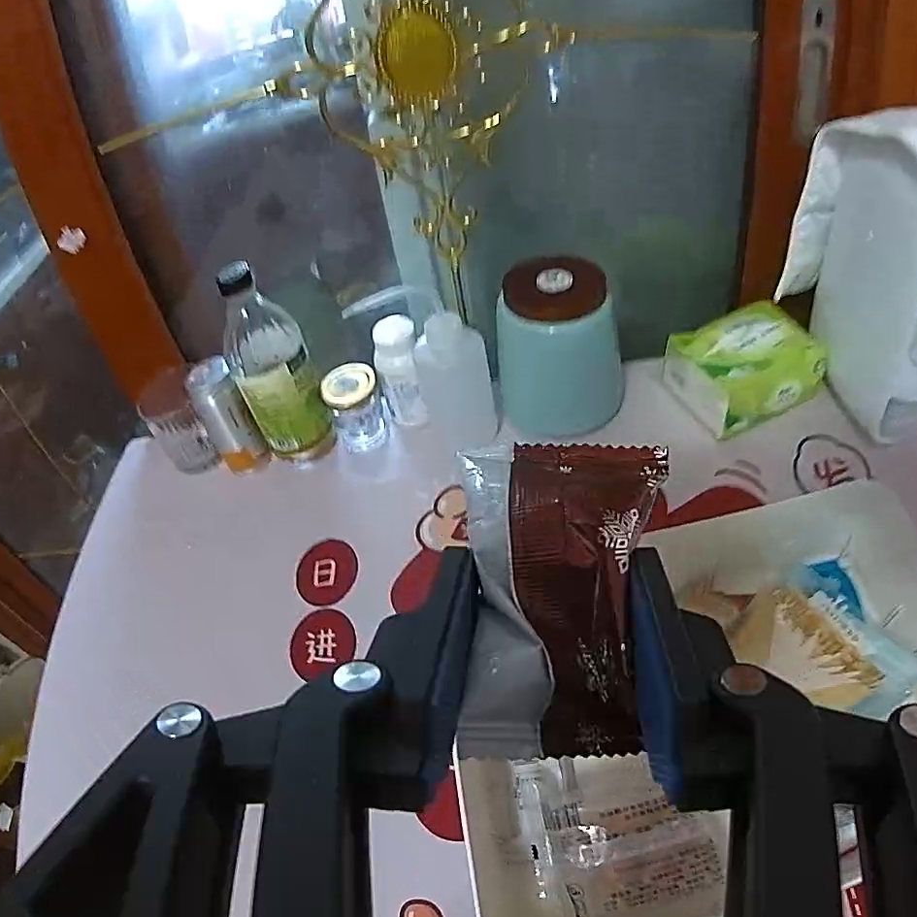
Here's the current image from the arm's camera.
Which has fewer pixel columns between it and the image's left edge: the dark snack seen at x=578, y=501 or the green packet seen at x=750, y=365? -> the dark snack
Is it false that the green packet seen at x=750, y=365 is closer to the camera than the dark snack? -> yes
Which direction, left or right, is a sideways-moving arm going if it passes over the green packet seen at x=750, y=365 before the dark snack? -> left
